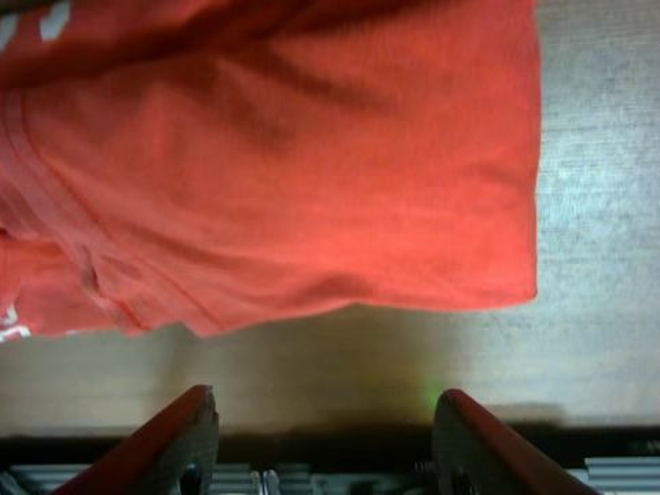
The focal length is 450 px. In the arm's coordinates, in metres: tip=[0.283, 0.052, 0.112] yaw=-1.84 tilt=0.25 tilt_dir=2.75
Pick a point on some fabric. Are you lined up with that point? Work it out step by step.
Fabric: pixel (260, 158)
Where the gripper would land: (333, 203)
Gap right in the image ≈ -0.024 m
Gap up in the image ≈ 0.016 m
Image right, in the arm's axes = (cos(yaw), sin(yaw)) = (cos(-1.84), sin(-1.84)) = (-0.266, -0.964)
Image up, in the arm's axes = (-sin(yaw), cos(yaw)) = (0.964, -0.266)
Move = gap right * image right + gap up * image up = -0.024 * (-0.266, -0.964) + 0.016 * (0.964, -0.266) = (0.022, 0.019) m
New position = tip + move = (0.283, 0.052) + (0.022, 0.019) = (0.305, 0.071) m
Distance to move = sqrt(0.022^2 + 0.019^2) = 0.029 m
Lined up (within 0.02 m)? 0.029 >= 0.02, so no
